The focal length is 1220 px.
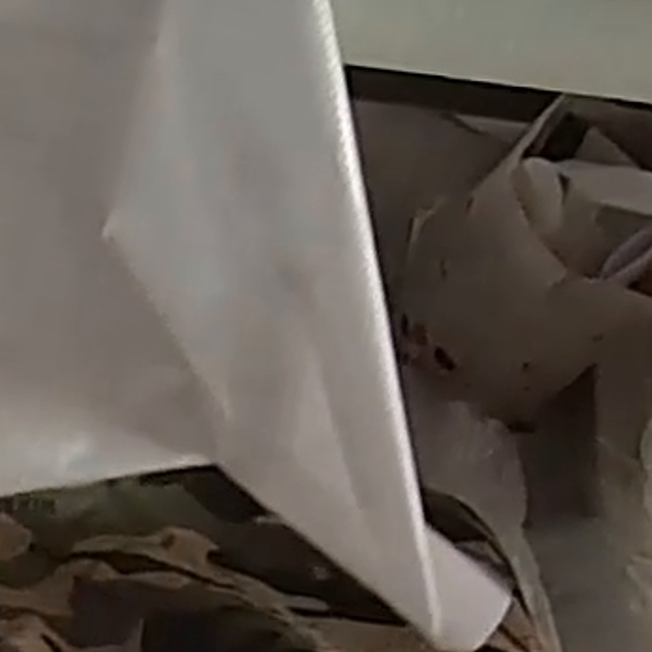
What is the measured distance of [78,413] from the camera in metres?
0.465

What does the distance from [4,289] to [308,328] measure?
0.455ft

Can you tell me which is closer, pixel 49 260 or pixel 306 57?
pixel 306 57

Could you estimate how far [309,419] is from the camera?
1.287 ft

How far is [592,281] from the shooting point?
921mm

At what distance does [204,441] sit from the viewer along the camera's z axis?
18.51 inches

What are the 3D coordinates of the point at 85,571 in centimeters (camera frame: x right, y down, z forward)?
(-11.5, 11.7, 58.5)

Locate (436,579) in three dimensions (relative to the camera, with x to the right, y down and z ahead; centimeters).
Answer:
(3.2, 7.4, 36.6)

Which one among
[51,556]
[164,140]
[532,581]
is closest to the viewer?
[164,140]

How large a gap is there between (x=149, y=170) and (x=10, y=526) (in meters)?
0.240

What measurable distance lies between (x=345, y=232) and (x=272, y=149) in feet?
0.120

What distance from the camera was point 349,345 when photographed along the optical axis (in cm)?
37.5

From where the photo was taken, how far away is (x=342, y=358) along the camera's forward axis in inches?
14.87

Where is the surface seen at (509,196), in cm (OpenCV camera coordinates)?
(13.7, -9.7, 91.7)

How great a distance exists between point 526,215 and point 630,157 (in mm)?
125

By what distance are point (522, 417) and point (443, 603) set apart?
0.667 meters

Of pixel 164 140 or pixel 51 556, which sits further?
pixel 51 556

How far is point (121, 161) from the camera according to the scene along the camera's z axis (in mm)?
449

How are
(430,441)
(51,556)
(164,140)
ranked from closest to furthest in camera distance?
(164,140) → (51,556) → (430,441)

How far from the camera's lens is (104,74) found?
0.443 m

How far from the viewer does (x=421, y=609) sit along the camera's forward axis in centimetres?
36.8

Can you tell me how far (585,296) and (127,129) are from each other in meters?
0.555

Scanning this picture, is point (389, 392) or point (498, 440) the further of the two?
point (498, 440)
